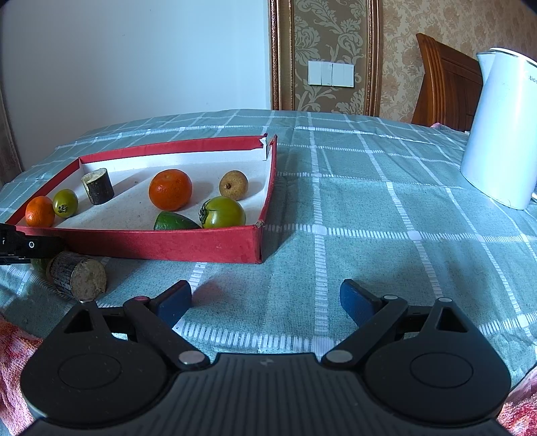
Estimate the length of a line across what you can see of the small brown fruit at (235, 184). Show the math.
Actual size: about 2.7 cm
Edge pixels: (221, 179), (247, 189)
Size in pixels = sqrt((247 - 221)^2 + (189 - 179)^2) = 28 px
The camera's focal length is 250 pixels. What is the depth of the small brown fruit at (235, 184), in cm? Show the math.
Depth = focal length * actual size / size in pixels = 250 * 2.7 / 28 = 24.1 cm
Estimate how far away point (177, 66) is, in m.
0.732
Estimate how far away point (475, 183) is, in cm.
27.9
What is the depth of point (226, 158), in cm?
31.9
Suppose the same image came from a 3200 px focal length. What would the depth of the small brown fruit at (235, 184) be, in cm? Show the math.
Depth = focal length * actual size / size in pixels = 3200 * 2.7 / 28 = 308.6 cm
